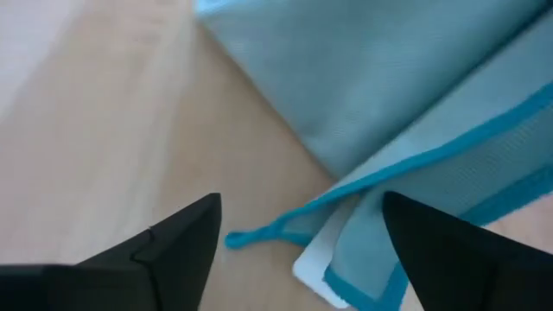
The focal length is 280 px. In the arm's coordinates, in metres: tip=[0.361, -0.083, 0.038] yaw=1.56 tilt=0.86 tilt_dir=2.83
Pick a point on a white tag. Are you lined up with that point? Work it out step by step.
White tag: pixel (313, 262)
Where the gripper would land if lowered straight down: (271, 229)
Error right in the image ≈ 0.023 m
Error up in the image ≈ -0.016 m
Image right, in the arm's axes = (cos(yaw), sin(yaw)) = (cos(1.56), sin(1.56)) = (0.011, 1.000)
Image up, in the arm's axes = (-sin(yaw), cos(yaw)) = (-1.000, 0.011)
Move = error right × image right + error up × image up = 0.023 × (0.011, 1.000) + (-0.016) × (-1.000, 0.011) = (0.016, 0.023) m
New position = tip + move = (0.361, -0.083) + (0.016, 0.023) = (0.377, -0.060) m
Length of the move = √(0.016² + 0.023²) = 0.028 m
Lined up (within 0.02 m)? 0.028 ≥ 0.02, so no
